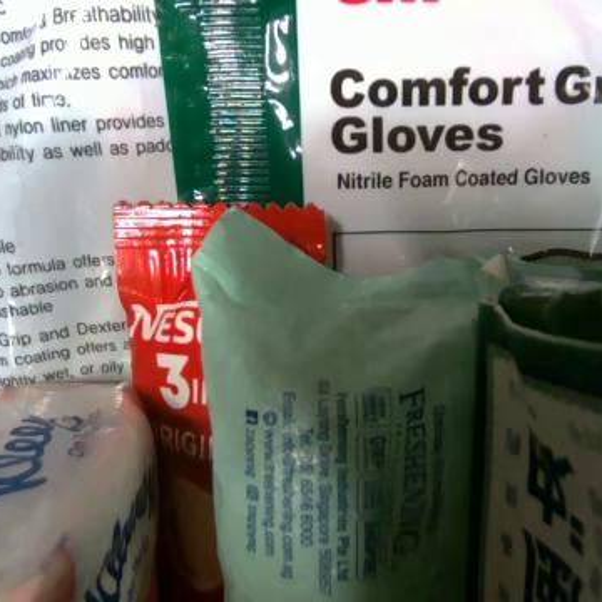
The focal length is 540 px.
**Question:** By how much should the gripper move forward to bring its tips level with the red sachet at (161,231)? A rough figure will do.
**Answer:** About 8 mm

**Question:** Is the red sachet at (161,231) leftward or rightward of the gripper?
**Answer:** Left

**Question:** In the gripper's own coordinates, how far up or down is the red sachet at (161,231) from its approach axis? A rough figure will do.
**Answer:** Up by 46 mm

